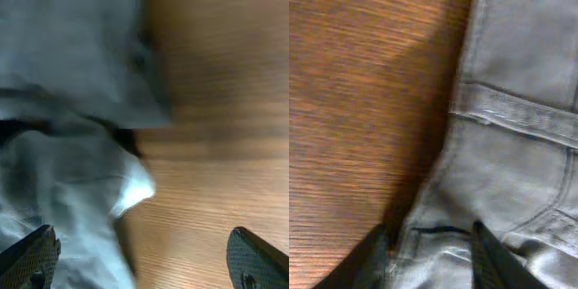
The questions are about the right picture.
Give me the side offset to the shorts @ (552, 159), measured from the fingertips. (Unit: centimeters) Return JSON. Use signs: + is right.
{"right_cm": 4.9}
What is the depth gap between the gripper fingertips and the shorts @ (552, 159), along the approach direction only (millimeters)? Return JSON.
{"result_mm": 21}
